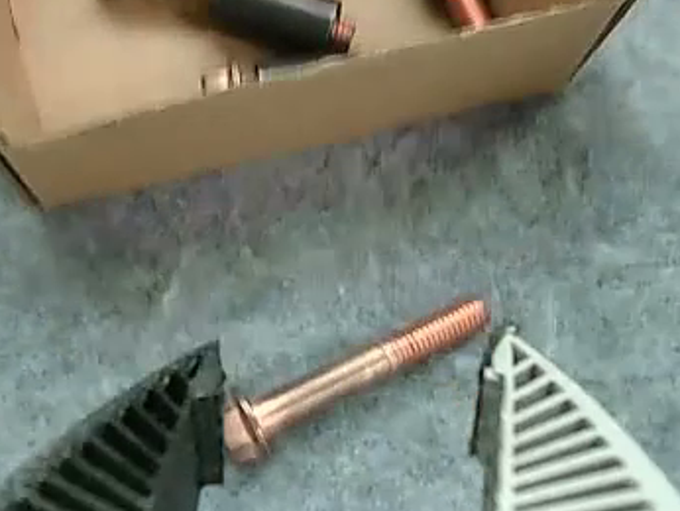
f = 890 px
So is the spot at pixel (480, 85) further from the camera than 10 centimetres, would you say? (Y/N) Y
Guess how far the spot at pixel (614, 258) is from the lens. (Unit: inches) 9 inches
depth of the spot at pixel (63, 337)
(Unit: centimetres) 22 centimetres
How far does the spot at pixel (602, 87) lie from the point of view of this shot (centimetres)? 25 centimetres
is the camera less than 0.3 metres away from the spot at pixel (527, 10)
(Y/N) Y
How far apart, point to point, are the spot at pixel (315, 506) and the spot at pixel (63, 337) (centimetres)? 8 centimetres
